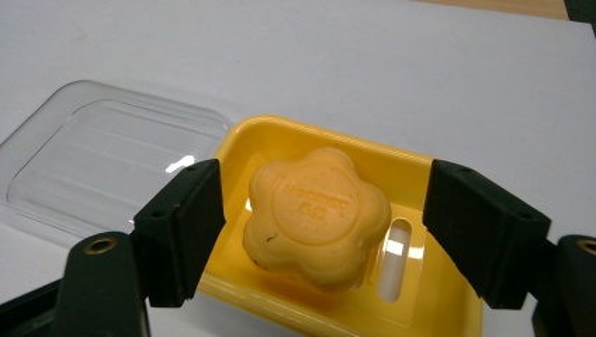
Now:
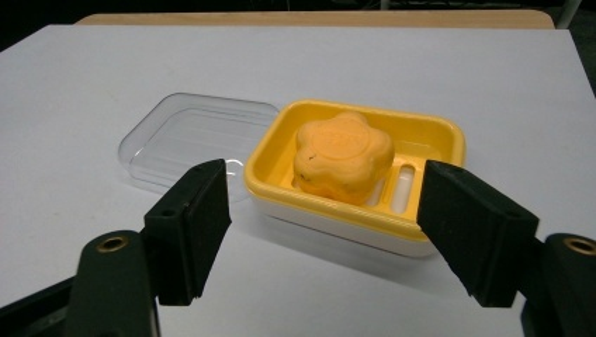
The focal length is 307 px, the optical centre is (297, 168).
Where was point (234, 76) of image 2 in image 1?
[171, 52]
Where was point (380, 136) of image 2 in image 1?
[373, 199]
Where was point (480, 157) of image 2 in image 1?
hidden
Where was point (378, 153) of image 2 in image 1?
[370, 231]
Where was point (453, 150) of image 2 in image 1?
hidden
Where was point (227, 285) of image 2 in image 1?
out of view
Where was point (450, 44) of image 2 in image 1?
[453, 29]
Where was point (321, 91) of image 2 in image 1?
[288, 87]
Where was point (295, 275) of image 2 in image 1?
out of view
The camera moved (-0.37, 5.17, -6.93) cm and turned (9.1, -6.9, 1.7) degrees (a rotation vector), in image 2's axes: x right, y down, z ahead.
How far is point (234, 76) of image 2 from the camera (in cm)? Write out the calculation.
Match in image 1: (171, 52)
Lens distortion: small
Corrected for the turn = (171, 52) rotated by (-9.1, 6.9, -1.7) degrees = (214, 111)
Disparity in y = 111 - 76 = 35 px
Pixels from centre = 111 - 168 = -57 px
Depth = (focal length × move down - pixels from centre × move ahead) / disparity = (307 × 5.17 - (-57) × (-6.93)) / 35 = (1587.19 - 395.01) / 35 = 1192.18 / 35 = 34.1 cm
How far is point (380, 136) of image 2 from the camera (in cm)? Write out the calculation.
Match in image 1: (373, 199)
Lens distortion: small
Corrected for the turn = (373, 199) rotated by (-9.1, 6.9, -1.7) degrees = (418, 249)
Disparity in y = 249 - 136 = 113 px
Pixels from centre = 249 - 168 = 81 px
Depth = (focal length × move down - pixels from centre × move ahead) / disparity = (307 × 5.17 - 81 × (-6.93)) / 113 = (1587.19 - (-561.33)) / 113 = 2148.52 / 113 = 19.0 cm
